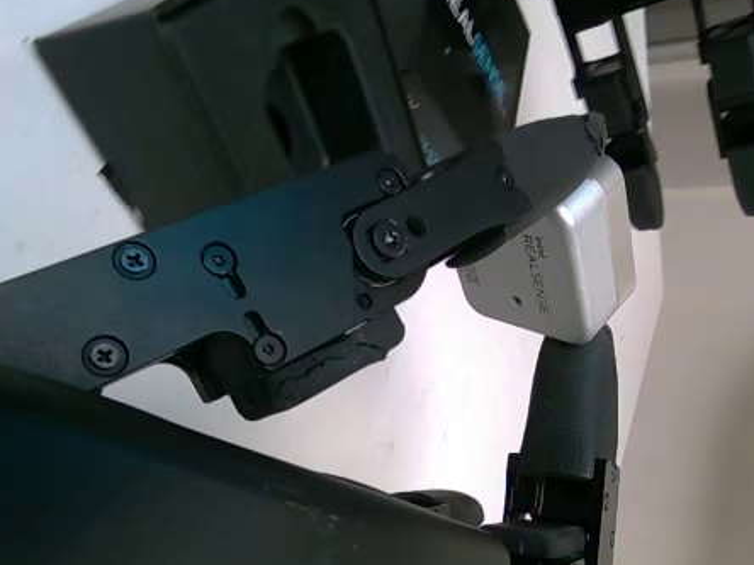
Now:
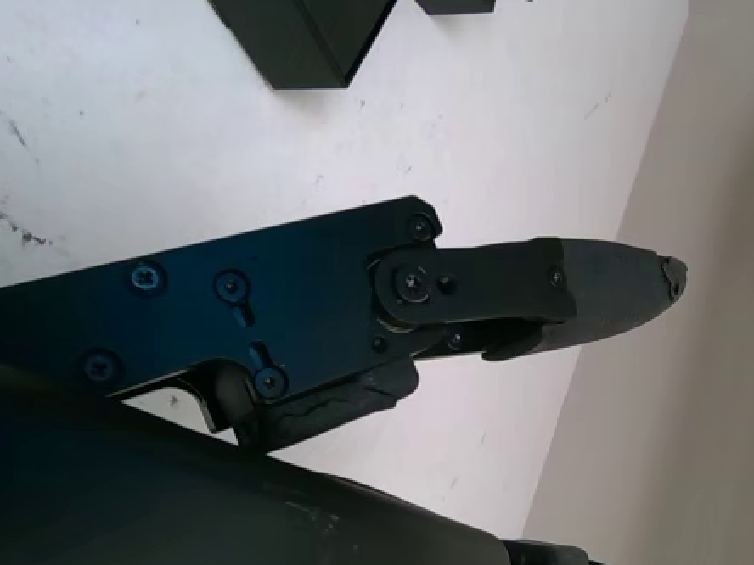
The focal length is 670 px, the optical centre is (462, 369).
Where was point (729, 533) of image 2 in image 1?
out of view
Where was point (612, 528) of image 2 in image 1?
out of view
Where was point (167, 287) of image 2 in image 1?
on the gripper
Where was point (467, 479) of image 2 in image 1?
out of view
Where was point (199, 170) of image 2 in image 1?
hidden
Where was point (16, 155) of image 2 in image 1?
out of view
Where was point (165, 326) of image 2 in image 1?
on the gripper
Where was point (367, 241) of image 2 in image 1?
on the gripper
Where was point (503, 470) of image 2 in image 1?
out of view
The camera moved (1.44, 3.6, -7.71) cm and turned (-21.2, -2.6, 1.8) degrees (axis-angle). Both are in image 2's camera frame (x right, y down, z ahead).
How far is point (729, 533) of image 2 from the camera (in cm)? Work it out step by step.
Match in image 1: out of view, so can't triangulate
Depth by eye ≈ 91.7 cm
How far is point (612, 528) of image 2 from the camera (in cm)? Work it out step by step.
Match in image 1: out of view, so can't triangulate
Depth by eye ≈ 95.4 cm
